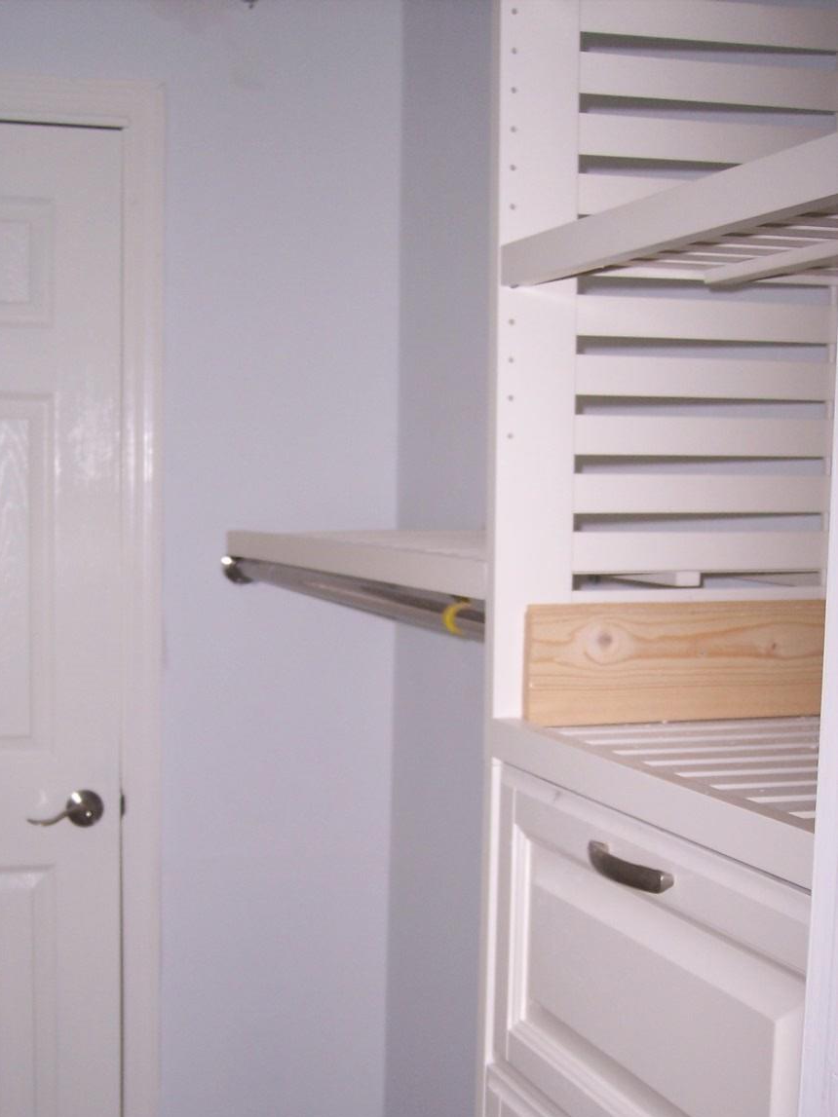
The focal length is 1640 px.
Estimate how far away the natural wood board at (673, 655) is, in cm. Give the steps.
Opposite edges: (525, 666), (824, 660)
Physical size ≈ 27.5 cm
Size in pixels = sqrt((824 - 525)^2 + (666 - 660)^2) = 299 px
Depth = focal length * physical size / size in pixels = 1640 * 27.5 / 299 = 150.8 cm
